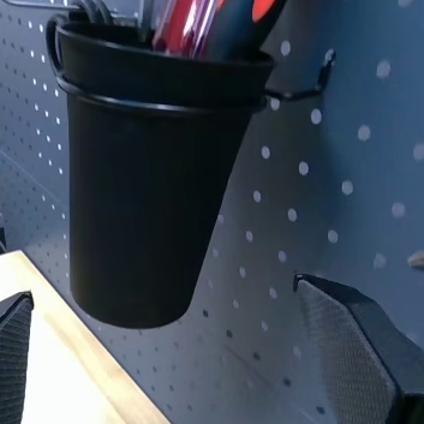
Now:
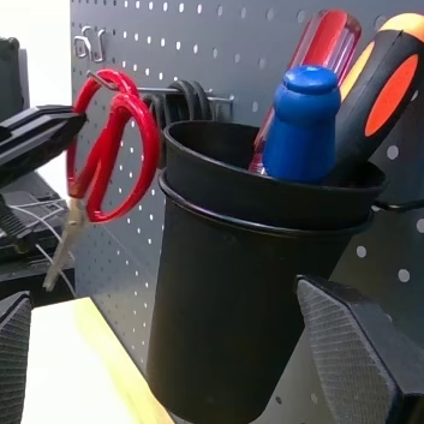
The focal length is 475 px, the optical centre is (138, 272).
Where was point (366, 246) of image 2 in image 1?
[270, 146]
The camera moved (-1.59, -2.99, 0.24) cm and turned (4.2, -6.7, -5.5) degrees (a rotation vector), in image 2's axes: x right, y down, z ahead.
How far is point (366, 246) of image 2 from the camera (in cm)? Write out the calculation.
Same point in image 1: (270, 146)
Lens distortion: small
With the camera's turn undone = (270, 146) rotated by (-4.2, 6.7, 5.5) degrees = (340, 194)
Parallax in y = 194 − 246 = -52 px
Pixels from centre = 194 − 272 = -78 px
Depth = (focal length × move down − pixels from centre × move ahead) ÷ parallax = (475 × (-2.99) − (-78) × 0.24) ÷ (-52) = (-1420.25 − (-18.72)) ÷ (-52) = -1401.53 ÷ (-52) = 27.0 cm
